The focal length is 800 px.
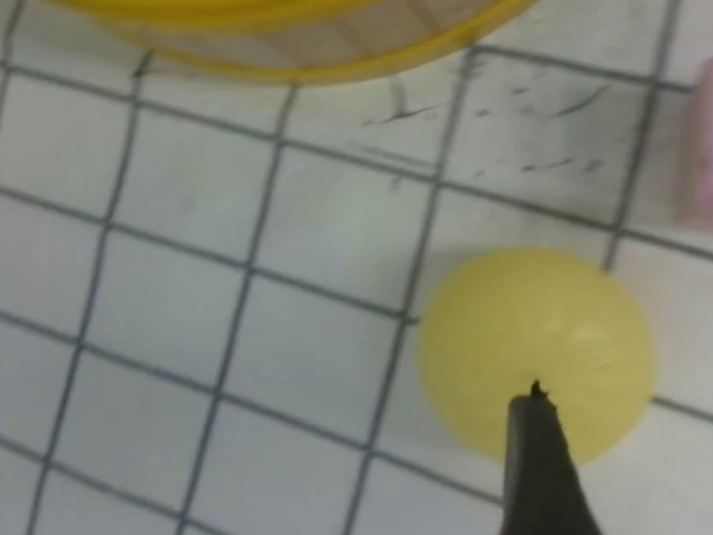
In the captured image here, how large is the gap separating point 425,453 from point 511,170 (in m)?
0.081

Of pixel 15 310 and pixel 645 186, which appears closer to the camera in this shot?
pixel 645 186

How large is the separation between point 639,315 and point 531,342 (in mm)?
28

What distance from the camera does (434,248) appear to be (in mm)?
221

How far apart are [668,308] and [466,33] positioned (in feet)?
0.291

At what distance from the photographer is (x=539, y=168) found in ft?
0.702

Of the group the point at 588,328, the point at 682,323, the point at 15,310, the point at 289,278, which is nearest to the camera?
the point at 588,328

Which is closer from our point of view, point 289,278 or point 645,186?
point 645,186

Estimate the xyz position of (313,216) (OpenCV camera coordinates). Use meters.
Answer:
(-0.013, -0.015, 0.231)

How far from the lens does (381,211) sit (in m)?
0.226

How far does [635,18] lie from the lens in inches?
8.22

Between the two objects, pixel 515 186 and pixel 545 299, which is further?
pixel 515 186

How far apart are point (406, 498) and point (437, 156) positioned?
9.5 cm

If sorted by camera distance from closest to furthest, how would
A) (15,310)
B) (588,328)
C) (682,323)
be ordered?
(588,328) < (682,323) < (15,310)

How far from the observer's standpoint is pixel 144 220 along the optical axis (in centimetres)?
24.6

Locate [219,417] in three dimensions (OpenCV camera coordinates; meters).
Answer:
(-0.041, 0.045, 0.238)

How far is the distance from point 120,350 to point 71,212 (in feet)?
0.152

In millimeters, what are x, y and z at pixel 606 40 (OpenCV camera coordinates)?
(66, -60, 210)

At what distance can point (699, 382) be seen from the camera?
0.202 meters

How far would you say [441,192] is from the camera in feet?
0.725

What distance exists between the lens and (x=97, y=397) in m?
0.250

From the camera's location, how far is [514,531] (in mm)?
86

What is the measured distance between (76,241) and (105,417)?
5.6cm
